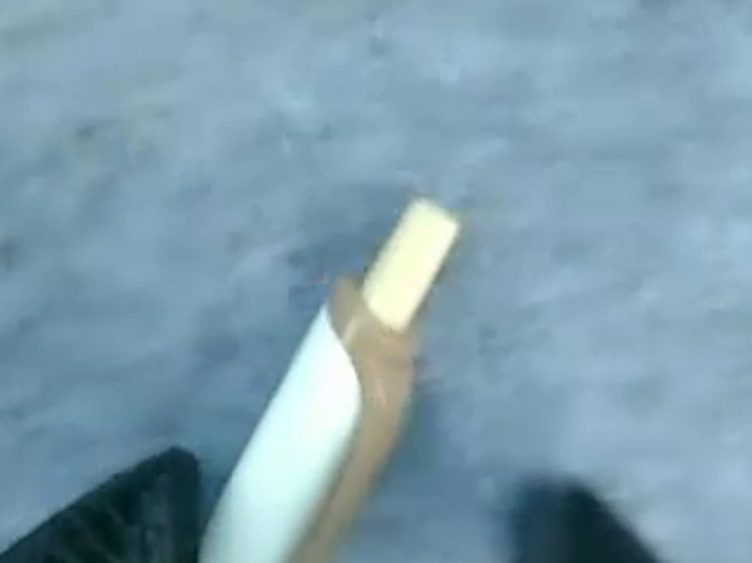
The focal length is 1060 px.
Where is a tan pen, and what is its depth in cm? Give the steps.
Pixel: (303, 429)
Endpoints: (220, 498), (331, 557)
Span in the image = √((331 − 220)² + (557 − 498)²) = 126 px
True span ≈ 1.4 cm
Distance = focal length × true span / span in the image = 1060 × 1.4 / 126 = 11.8 cm
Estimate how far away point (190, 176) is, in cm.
10.9
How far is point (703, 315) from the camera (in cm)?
11.1
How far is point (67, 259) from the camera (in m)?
0.113
